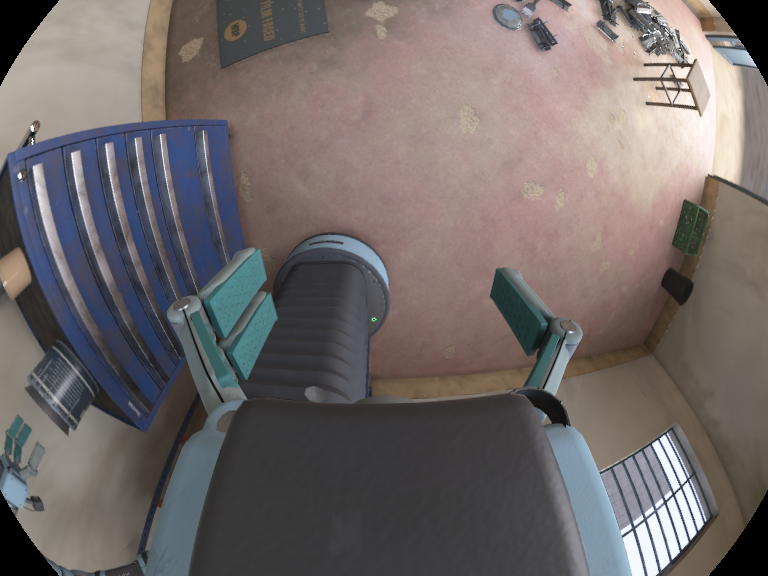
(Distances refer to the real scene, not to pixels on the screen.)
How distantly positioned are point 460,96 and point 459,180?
37.4 centimetres

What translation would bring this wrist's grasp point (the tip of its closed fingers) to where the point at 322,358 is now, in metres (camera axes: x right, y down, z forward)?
(-0.134, 0.158, 0.418)

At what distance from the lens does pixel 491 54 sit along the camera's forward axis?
0.718 m

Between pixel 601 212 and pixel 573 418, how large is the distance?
131.8cm

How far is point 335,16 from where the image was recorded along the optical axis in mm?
632

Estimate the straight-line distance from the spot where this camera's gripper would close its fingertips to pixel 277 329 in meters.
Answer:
0.574

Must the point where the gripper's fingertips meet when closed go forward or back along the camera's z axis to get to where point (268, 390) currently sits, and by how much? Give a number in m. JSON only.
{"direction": "forward", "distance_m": 0.336}

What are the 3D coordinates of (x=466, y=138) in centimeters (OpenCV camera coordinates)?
(34.5, -62.6, 93.4)

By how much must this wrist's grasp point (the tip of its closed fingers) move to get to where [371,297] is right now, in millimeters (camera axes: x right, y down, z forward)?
(-49, 41, 918)

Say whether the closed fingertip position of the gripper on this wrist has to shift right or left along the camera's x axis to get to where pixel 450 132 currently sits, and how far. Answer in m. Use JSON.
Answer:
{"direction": "right", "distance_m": 0.276}

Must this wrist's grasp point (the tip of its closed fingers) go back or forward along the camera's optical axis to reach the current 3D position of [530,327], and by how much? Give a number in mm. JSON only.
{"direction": "back", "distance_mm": 37}

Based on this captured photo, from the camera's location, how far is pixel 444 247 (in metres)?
1.202

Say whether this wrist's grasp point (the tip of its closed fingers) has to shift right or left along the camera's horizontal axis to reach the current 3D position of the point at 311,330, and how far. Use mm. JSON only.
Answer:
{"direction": "left", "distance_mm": 179}

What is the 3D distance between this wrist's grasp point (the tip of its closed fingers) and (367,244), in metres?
0.993

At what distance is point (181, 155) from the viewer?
54.5 centimetres

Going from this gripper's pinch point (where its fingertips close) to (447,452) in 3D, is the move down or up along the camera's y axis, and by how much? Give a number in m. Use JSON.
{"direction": "down", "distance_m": 0.016}

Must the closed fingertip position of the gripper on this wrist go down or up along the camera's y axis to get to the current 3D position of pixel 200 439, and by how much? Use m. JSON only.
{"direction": "down", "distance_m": 0.031}

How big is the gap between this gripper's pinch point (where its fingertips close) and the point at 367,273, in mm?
864

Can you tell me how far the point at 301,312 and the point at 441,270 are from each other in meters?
0.780

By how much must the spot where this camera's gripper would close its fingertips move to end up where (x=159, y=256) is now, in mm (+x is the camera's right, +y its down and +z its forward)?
(-569, -78, 357)
